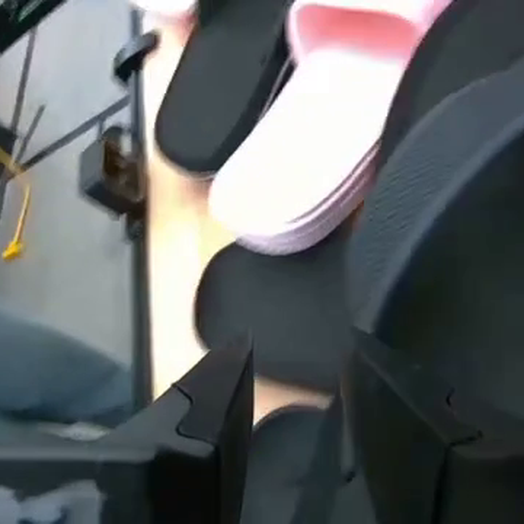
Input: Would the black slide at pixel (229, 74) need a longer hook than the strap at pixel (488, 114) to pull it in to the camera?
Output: Yes.
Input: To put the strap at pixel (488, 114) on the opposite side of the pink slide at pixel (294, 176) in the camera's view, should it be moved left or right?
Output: Left.
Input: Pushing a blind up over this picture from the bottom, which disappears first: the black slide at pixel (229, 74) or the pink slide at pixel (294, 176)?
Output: The pink slide.
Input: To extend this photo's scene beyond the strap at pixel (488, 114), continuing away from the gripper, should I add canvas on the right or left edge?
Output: Right.
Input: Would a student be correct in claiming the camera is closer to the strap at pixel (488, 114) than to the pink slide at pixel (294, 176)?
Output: Yes.
